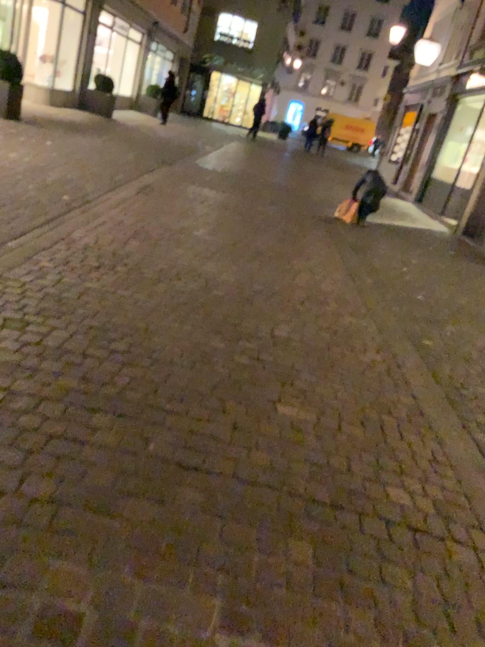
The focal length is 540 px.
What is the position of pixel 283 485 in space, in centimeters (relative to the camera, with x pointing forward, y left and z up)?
(206, -16, -64)

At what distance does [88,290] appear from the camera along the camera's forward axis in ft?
11.1

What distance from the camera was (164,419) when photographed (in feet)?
7.41

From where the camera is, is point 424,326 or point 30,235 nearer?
point 30,235

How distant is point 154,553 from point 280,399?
48.2 inches

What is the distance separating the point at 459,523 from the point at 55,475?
158 centimetres

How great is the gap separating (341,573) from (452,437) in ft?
4.75

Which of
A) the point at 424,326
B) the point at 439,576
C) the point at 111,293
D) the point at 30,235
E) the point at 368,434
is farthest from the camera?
the point at 424,326

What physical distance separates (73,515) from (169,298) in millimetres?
2064

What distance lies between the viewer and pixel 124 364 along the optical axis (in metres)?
2.61

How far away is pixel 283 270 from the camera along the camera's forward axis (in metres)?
4.92

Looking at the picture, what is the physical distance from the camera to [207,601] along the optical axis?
149cm

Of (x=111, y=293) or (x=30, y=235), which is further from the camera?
(x=30, y=235)

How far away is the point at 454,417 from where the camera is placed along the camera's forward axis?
10.4ft

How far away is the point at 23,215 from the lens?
462 centimetres

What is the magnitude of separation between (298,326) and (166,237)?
182 cm

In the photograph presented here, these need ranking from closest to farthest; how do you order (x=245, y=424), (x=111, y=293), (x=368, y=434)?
(x=245, y=424) → (x=368, y=434) → (x=111, y=293)

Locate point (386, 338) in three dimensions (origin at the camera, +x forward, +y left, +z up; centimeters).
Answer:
(409, -110, -17)

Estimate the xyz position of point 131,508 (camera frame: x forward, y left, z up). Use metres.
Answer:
(1.74, 0.35, -0.62)

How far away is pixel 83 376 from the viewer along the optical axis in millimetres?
2414

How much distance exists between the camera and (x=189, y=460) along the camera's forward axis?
205 cm

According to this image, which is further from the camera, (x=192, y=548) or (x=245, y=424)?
(x=245, y=424)

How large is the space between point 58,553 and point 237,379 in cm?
139
